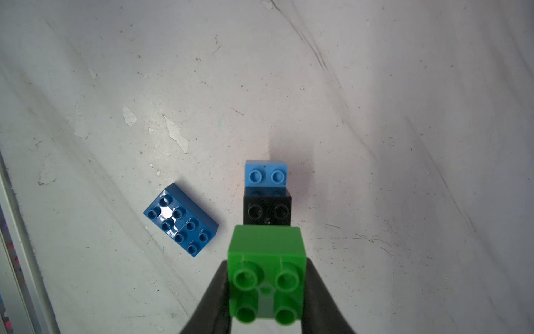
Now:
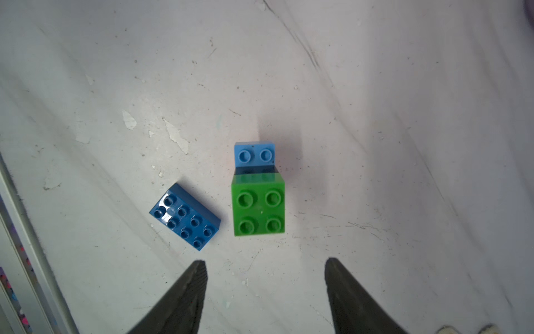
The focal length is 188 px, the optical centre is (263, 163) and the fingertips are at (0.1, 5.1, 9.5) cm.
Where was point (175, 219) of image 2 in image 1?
[170, 221]
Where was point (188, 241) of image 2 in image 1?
[183, 246]
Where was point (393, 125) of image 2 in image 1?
[405, 130]
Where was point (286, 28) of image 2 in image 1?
[293, 27]
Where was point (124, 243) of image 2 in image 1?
[116, 246]
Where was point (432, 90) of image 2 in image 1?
[446, 94]
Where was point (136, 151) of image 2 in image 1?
[134, 148]
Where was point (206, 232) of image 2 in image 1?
[202, 237]
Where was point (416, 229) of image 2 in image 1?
[430, 245]
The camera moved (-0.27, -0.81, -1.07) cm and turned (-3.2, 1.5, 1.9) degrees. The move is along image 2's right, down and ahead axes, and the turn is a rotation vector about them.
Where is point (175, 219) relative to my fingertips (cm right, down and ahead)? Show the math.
In image 1: (170, 221)
Lens distortion: small
Without the rotation = (170, 221) rotated by (3.2, -1.5, -1.9) degrees = (167, 213)
Parallax in x = 167 - 175 = -8 px, too small to triangulate
Depth by eye ~ 18.9 cm
Right of the camera ~ -8.9 cm
Down from the camera ~ 5.2 cm
Offset = (right, down, depth) - fingertips = (-8.9, 5.2, 18.9) - (0.1, 5.1, 9.5) = (-9.0, 0.1, 9.4) cm
Would closing now pinch that exact spot? no
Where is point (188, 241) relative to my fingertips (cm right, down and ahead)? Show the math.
In image 1: (183, 246)
Lens distortion: small
Without the rotation = (183, 246) rotated by (3.2, -1.5, -1.9) degrees = (182, 237)
Parallax in x = 182 - 188 = -6 px, too small to triangulate
Depth by eye ~ 19.7 cm
Right of the camera ~ -7.8 cm
Down from the camera ~ 7.6 cm
Offset = (right, down, depth) - fingertips = (-7.8, 7.6, 19.7) - (0.1, 5.1, 9.5) = (-7.9, 2.5, 10.2) cm
Would closing now pinch that exact spot? no
